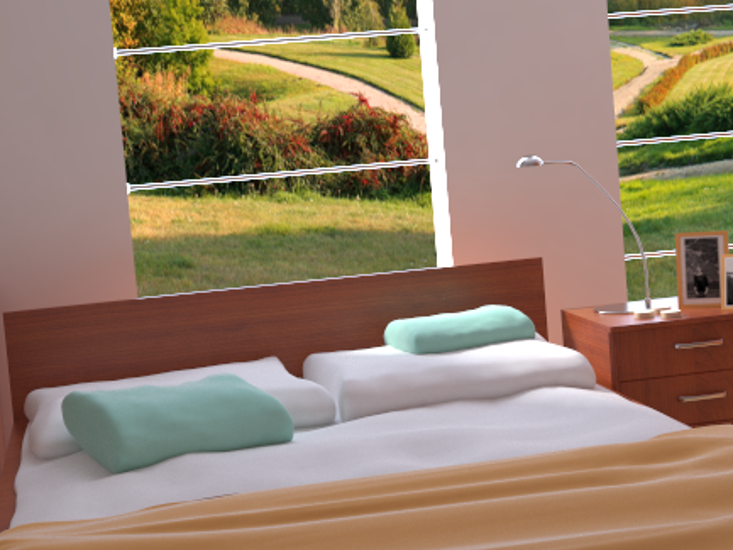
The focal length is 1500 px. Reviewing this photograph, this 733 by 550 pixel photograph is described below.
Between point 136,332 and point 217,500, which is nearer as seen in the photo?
point 217,500

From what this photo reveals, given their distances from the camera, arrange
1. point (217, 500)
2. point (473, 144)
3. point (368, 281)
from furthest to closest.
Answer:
point (473, 144)
point (368, 281)
point (217, 500)

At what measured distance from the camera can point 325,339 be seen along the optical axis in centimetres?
396

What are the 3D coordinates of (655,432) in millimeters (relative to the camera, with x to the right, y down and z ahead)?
(568, 309, 2967)

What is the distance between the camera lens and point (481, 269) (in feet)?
13.2

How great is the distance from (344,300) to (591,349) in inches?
26.0

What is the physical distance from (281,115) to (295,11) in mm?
439

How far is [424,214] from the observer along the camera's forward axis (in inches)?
250

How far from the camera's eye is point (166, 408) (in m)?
3.11

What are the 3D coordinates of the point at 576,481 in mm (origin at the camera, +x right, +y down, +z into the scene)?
(356, 350, 2563)

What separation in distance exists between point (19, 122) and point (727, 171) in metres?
3.36

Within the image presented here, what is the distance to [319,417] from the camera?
3385mm

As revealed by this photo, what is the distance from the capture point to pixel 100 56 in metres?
4.03

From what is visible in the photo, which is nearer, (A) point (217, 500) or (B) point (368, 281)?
(A) point (217, 500)

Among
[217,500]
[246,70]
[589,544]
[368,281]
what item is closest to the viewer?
[589,544]

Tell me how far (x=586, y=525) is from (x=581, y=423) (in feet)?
2.67

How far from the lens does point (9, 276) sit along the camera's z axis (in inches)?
159

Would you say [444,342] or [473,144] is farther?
[473,144]

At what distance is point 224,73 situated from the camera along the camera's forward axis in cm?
617

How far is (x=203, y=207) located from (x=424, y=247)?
0.95m

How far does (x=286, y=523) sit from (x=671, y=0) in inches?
170

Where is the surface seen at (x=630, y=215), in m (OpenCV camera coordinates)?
(1.12, -0.25, 6.37)

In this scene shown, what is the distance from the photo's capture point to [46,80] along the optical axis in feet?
13.2
